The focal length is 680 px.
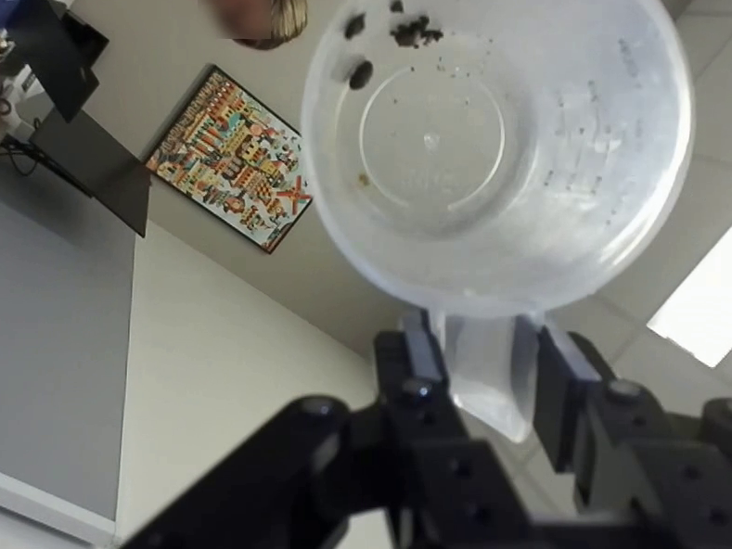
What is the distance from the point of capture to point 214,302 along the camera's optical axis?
2.739m

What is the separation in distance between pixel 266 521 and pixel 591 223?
10.6 cm

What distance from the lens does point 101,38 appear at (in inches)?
120.94

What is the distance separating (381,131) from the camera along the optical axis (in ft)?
0.579

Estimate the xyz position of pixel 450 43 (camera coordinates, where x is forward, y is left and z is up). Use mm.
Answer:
(167, -21, 57)

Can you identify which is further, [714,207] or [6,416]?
[714,207]

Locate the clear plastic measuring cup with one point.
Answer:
(498,159)

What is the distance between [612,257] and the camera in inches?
6.03

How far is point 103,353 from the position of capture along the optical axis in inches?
66.05

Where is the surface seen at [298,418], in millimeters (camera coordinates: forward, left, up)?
(117, 12, -25)

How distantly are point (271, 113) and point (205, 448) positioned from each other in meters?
2.087

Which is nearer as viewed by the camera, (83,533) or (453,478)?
(453,478)

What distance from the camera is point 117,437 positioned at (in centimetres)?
141.1

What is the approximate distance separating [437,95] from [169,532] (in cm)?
12.5

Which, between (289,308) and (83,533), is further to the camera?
(289,308)

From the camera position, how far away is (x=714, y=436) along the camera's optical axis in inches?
4.65

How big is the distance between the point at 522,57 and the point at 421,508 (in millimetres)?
114

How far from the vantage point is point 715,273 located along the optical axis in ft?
8.275
